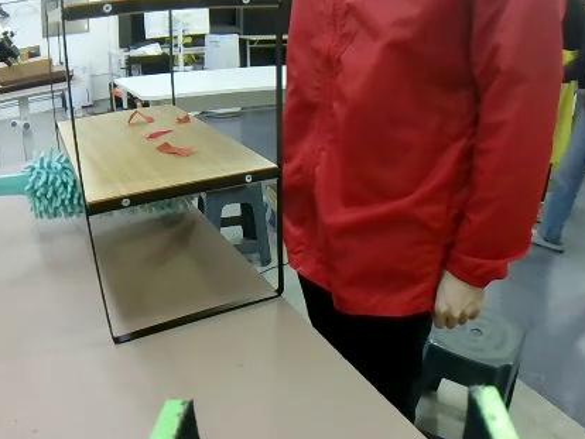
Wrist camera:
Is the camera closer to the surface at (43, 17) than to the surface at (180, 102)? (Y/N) N
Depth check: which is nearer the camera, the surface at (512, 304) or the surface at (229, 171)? The surface at (229, 171)
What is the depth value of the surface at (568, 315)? 199 cm
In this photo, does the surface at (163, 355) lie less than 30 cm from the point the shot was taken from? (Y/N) N
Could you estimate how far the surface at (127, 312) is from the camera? 57 cm
